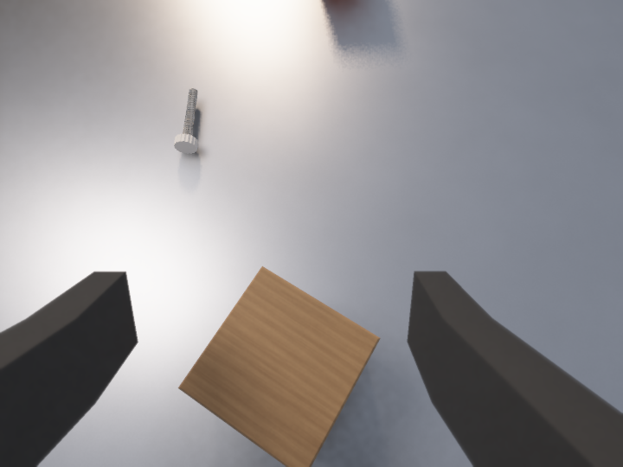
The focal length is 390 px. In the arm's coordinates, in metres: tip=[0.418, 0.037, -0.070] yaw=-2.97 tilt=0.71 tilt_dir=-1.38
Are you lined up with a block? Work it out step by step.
Block: at (280, 368)
Where the gripper would land if lowered straight down: (280, 322)
Gap right in the picture ≈ 0.000 m
Gap up in the picture ≈ -0.015 m
Picture right, in the arm's axes = (cos(yaw), sin(yaw)) = (cos(-2.97), sin(-2.97)) = (-0.985, -0.171)
Picture up, in the arm's axes = (-sin(yaw), cos(yaw)) = (0.171, -0.985)
Move = gap right × picture right + gap up × picture up = 0.000 × (-0.985, -0.171) + (-0.015) × (0.171, -0.985) = (-0.003, 0.015) m
New position = tip + move = (0.418, 0.037) + (-0.003, 0.015) = (0.415, 0.052) m
Distance to move = √((-0.003)² + 0.015²) = 0.015 m
Lined up (within 0.02 m)? 0.015 < 0.02, so yes
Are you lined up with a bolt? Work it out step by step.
Bolt: at (186, 138)
Where the gripper would land if lowered straight down: (280, 322)
Gap right in the picture ≈ -0.055 m
Gap up in the picture ≈ 0.100 m
Picture right, in the arm's axes = (cos(yaw), sin(yaw)) = (cos(-2.97), sin(-2.97)) = (-0.985, -0.171)
Picture up, in the arm's axes = (-sin(yaw), cos(yaw)) = (0.171, -0.985)
Move = gap right × picture right + gap up × picture up = -0.055 × (-0.985, -0.171) + 0.100 × (0.171, -0.985) = (0.071, -0.089) m
New position = tip + move = (0.418, 0.037) + (0.071, -0.089) = (0.489, -0.052) m
Distance to move = √(0.071² + (-0.089)²) = 0.114 m
Lined up (within 0.02 m)? 0.114 ≥ 0.02, so no
